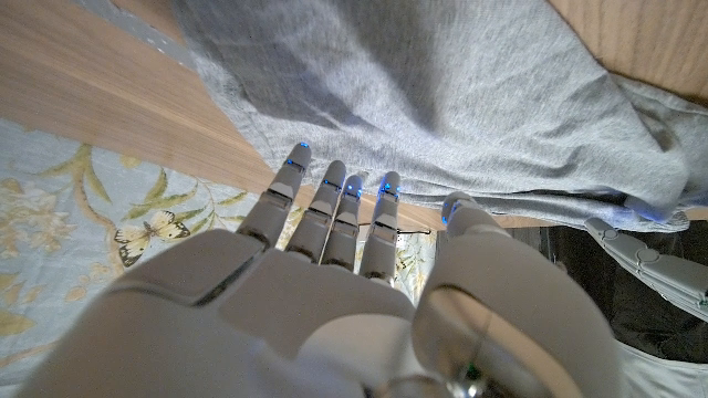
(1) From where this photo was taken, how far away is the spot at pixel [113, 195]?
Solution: 32.1 cm
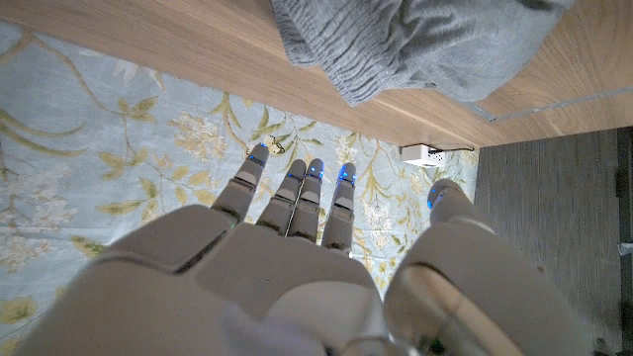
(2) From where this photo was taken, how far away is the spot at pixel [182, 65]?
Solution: 35.2 cm
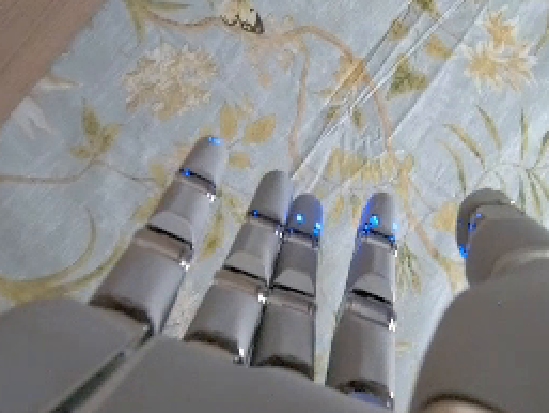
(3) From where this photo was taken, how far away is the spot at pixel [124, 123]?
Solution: 51.3 cm
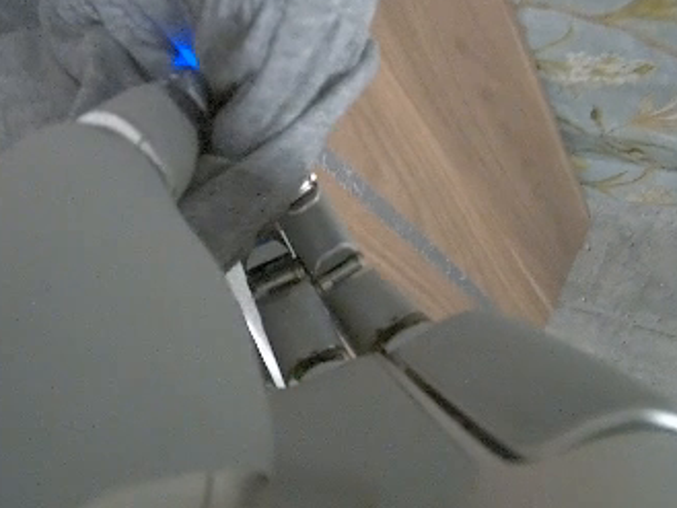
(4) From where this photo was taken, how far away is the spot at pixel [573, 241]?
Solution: 96.9 cm
